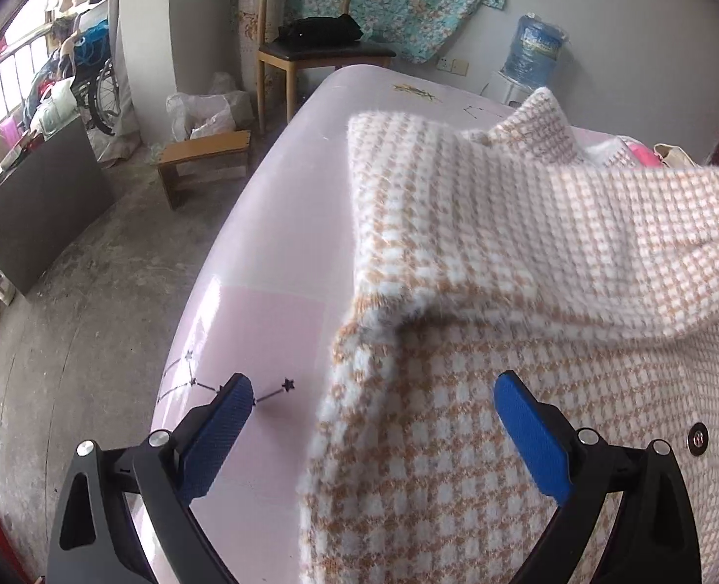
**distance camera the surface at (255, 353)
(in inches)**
I'd estimate 5.2 in.

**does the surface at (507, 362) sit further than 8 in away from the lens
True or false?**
False

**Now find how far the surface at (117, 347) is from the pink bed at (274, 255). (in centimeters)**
approx 71.9 cm

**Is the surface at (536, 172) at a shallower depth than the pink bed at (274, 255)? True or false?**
False

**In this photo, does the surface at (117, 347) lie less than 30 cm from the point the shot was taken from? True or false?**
False

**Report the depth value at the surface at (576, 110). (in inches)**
Maybe 49.4 in.

